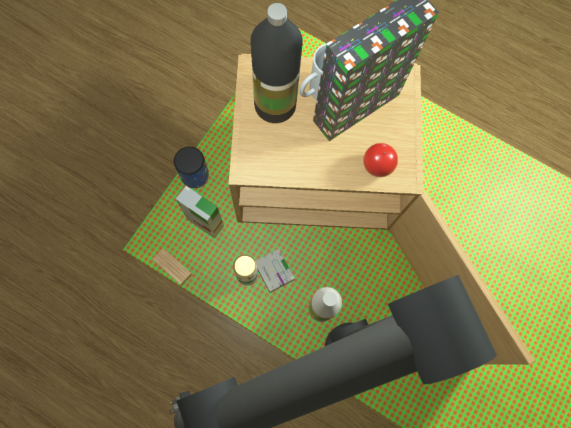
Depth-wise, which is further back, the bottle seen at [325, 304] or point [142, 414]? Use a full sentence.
Of the bottle seen at [325, 304] and point [142, 414], the one sitting further away is point [142, 414].

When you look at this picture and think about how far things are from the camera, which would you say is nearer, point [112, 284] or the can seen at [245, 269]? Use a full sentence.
In this photo, of point [112, 284] and the can seen at [245, 269], the one closer to the camera is the can seen at [245, 269].

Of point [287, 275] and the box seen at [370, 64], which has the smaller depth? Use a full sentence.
For point [287, 275] versus the box seen at [370, 64], closer to the camera is the box seen at [370, 64].

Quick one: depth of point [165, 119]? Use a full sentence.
From where the picture was taken, point [165, 119] is about 7.4ft away.

